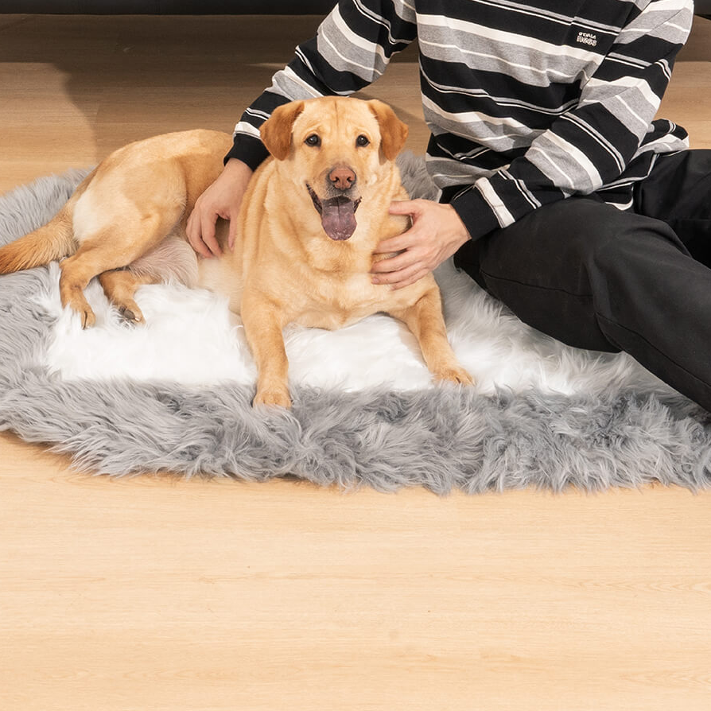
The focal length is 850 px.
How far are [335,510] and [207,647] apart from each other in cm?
35

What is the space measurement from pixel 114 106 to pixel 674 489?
7.73 ft

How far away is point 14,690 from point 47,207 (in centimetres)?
145

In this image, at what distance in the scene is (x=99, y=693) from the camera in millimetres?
1174

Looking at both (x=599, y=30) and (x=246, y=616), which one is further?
(x=599, y=30)

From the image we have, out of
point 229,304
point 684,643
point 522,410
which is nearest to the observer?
point 684,643

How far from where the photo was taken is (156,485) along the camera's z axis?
60.4 inches

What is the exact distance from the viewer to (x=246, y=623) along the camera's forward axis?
1283 mm

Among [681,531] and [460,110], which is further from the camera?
[460,110]

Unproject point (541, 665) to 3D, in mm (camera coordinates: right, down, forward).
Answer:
(270, 450, 1243)

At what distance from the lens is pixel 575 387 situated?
1.76 metres

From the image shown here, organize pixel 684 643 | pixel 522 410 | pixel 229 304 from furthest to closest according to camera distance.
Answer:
pixel 229 304
pixel 522 410
pixel 684 643

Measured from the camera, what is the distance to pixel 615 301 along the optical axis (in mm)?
1563

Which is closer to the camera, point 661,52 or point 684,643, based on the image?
point 684,643

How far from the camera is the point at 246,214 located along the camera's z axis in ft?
6.44

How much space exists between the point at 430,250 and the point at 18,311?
91cm

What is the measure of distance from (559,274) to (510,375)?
0.25m

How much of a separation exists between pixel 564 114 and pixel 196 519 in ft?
3.64

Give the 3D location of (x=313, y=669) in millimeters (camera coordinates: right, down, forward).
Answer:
(-60, 449, 1221)

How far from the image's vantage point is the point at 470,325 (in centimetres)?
193

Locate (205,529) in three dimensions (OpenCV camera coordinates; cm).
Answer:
(-26, 30, 145)

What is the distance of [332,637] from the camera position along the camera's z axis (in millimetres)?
1271

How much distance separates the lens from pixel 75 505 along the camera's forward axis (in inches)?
58.5
